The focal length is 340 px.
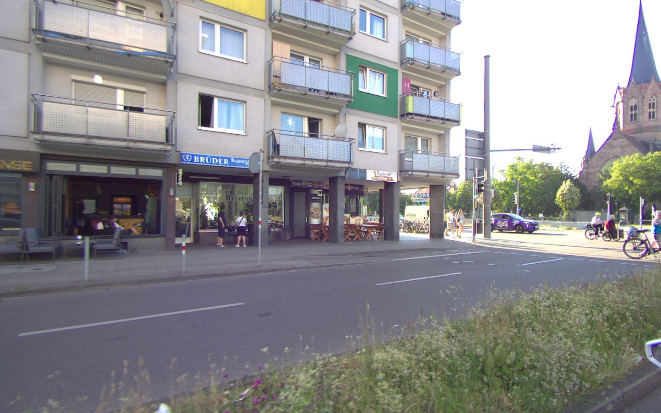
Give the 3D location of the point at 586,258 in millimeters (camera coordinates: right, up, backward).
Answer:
(8045, -1529, -10762)

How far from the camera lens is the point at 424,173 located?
60.6ft

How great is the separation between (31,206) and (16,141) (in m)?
1.87

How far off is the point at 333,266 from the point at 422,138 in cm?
1278

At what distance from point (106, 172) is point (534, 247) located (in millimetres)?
16858

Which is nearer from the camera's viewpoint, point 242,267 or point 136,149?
point 242,267

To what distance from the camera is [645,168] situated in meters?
71.9

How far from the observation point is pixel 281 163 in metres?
14.4

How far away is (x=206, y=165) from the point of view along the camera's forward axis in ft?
45.3

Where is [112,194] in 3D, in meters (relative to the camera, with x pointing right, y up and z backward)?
(-11.02, 0.67, -16.95)

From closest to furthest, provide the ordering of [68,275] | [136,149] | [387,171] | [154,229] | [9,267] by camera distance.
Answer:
[68,275], [9,267], [136,149], [154,229], [387,171]

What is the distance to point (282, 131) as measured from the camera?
13.8 meters

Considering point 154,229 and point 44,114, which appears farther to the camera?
point 154,229

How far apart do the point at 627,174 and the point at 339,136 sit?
82.8 meters

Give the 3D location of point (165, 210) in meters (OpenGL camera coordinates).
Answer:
(-6.12, -0.06, -12.34)

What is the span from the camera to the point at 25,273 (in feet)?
25.5

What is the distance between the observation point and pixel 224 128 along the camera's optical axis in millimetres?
13297

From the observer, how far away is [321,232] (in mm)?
18509

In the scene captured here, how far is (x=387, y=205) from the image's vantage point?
60.0 ft

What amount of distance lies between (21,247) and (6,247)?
1.05 feet

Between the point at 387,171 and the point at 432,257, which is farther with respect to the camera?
the point at 387,171

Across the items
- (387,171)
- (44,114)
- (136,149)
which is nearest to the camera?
(44,114)

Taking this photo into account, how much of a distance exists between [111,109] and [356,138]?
33.7ft
